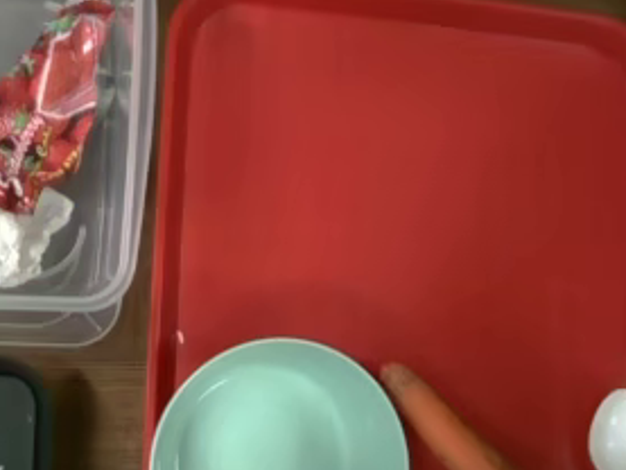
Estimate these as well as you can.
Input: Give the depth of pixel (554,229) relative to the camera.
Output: 0.441 m.
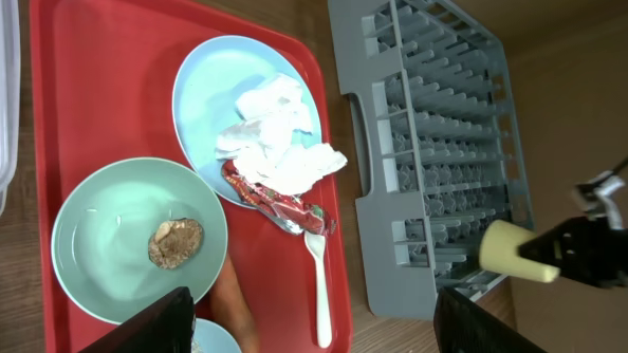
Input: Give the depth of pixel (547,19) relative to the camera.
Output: 0.694 m.
